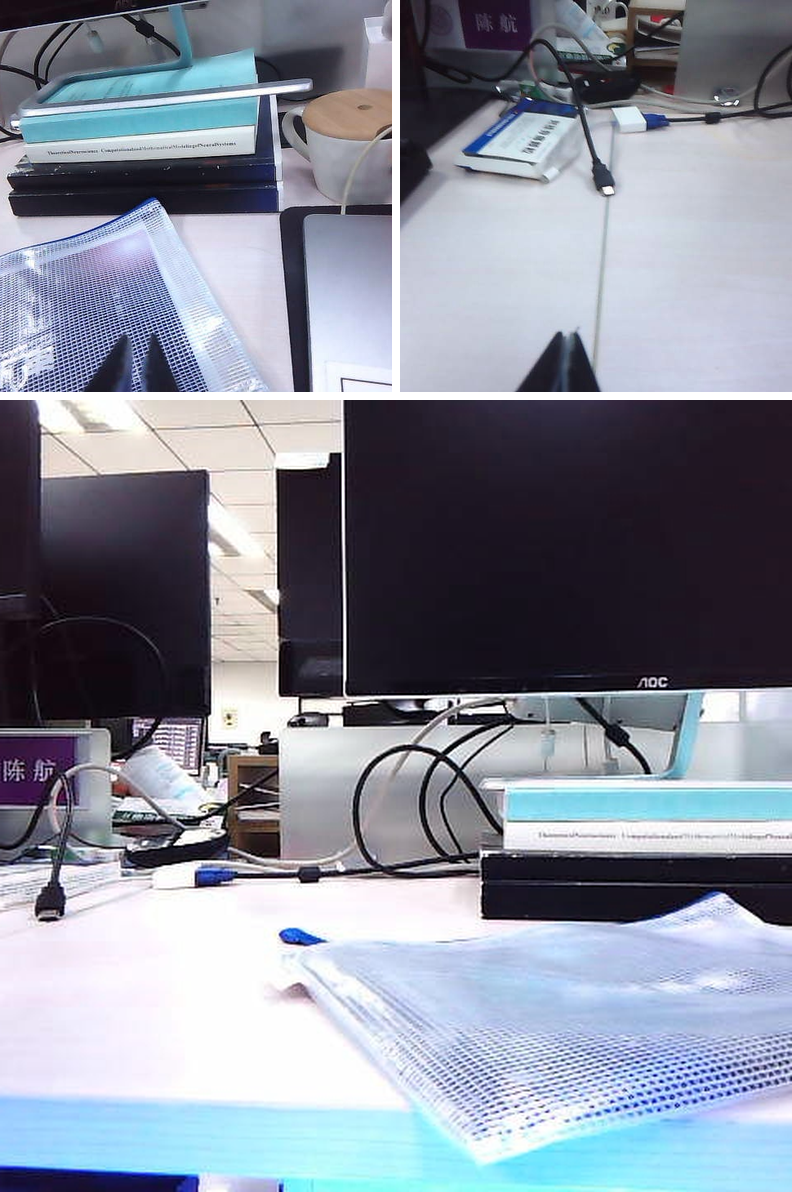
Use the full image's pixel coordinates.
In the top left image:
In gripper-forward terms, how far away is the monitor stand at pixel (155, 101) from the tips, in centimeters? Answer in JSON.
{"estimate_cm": 31.2}
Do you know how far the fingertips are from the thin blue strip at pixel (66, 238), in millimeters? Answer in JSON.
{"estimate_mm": 296}
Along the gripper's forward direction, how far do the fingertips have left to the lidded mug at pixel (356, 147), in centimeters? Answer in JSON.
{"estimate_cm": 22.1}
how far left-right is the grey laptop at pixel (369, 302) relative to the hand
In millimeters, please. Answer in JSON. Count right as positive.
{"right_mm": 125}
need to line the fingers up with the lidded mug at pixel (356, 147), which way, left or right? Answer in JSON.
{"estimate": "right"}
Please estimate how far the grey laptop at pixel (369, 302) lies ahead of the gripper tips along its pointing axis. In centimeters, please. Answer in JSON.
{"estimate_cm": 10.1}
